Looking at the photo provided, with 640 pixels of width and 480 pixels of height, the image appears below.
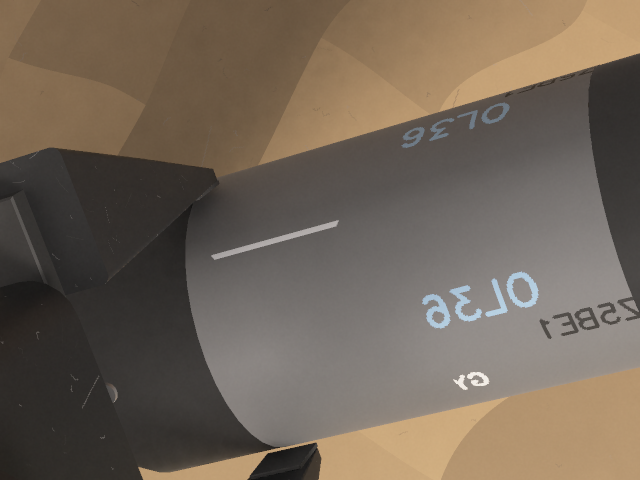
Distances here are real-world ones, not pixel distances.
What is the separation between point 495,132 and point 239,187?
0.07 metres

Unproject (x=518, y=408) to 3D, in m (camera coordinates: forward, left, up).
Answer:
(0.562, -0.064, -0.054)

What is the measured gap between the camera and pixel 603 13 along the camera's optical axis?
1.879ft

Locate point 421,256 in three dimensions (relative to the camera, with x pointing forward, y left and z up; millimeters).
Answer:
(424, -24, -4)

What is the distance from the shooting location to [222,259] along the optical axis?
1.466 ft

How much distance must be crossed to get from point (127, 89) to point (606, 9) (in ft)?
0.52

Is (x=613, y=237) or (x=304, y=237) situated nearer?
(x=613, y=237)

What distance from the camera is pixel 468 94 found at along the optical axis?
1.872ft

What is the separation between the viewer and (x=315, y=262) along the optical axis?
1.427 ft

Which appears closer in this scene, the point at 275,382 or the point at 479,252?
the point at 479,252

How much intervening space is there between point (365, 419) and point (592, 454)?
0.13 m

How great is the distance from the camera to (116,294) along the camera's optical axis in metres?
0.46

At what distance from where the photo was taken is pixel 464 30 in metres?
0.57

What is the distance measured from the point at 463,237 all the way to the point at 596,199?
3.4cm

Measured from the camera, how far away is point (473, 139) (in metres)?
0.43

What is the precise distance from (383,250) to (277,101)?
0.15 meters

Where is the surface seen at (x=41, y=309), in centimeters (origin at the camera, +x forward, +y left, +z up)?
(36.2, 5.7, -1.4)

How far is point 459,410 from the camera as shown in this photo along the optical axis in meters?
0.56

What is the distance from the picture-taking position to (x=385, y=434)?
0.56m

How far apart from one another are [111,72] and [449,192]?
0.18 metres
